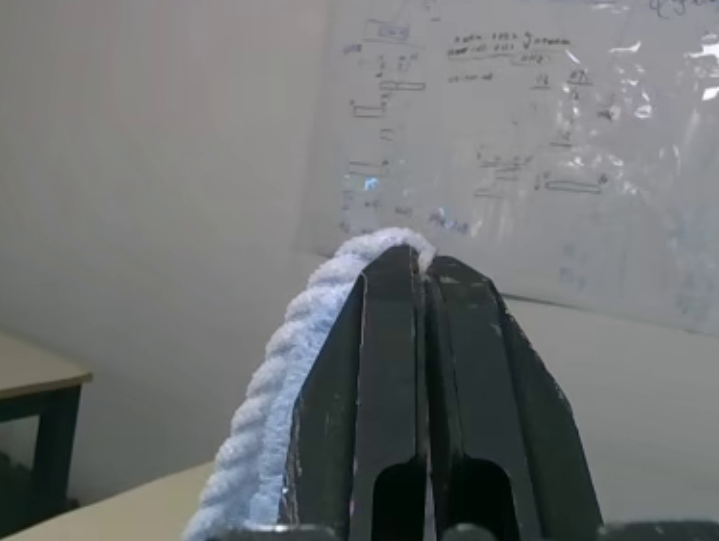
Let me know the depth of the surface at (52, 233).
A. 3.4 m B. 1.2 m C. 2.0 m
C
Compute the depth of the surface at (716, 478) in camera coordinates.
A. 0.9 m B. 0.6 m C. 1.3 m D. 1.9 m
C
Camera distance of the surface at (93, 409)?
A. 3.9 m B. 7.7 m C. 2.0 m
C
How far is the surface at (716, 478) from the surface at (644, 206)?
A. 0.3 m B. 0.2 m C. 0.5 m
C
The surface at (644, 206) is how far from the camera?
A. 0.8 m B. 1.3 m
B
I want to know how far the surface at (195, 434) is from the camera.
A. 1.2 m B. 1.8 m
B
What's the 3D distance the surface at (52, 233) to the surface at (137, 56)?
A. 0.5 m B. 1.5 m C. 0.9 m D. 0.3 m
A
